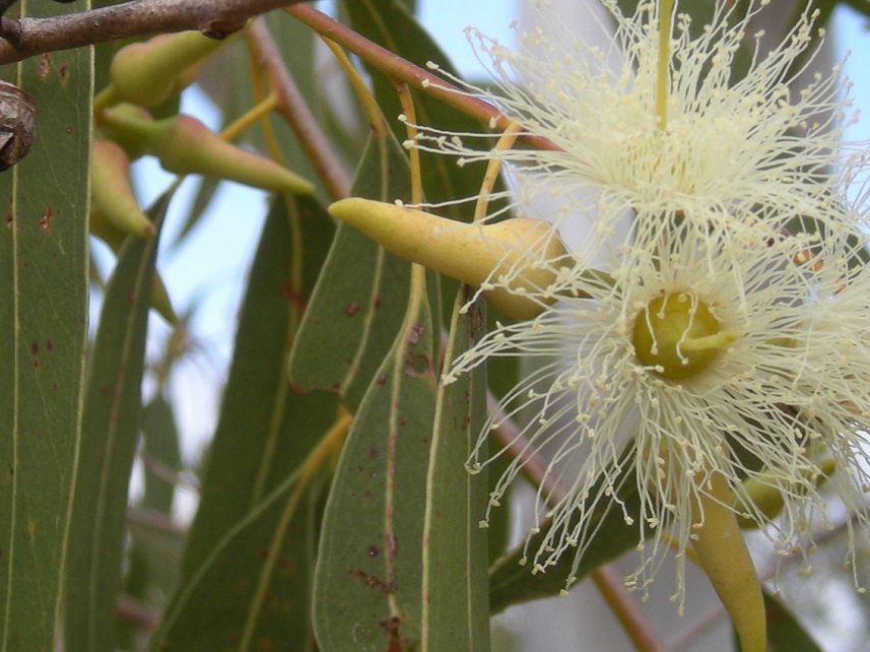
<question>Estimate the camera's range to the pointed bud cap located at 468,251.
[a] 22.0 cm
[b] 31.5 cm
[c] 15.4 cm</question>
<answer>c</answer>
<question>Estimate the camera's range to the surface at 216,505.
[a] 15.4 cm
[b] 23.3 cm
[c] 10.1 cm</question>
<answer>b</answer>
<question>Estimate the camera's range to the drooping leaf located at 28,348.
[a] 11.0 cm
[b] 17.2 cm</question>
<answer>b</answer>
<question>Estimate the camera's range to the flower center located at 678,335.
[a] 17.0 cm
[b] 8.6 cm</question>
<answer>a</answer>
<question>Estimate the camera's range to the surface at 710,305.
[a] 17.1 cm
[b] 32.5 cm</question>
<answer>a</answer>
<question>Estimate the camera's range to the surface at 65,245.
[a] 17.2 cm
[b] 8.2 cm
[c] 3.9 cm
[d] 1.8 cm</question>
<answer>a</answer>
